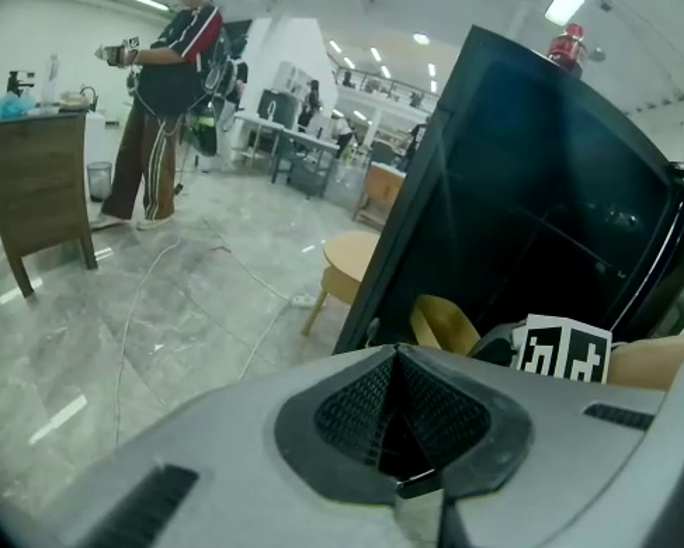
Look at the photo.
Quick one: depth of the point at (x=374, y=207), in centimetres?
238.5 centimetres

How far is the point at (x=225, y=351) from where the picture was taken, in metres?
0.858 metres

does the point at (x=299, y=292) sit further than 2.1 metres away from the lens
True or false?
false

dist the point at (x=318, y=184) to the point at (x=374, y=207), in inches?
34.6 inches

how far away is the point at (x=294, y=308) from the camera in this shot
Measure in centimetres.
116.9 centimetres

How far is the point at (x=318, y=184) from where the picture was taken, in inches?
106.6 inches

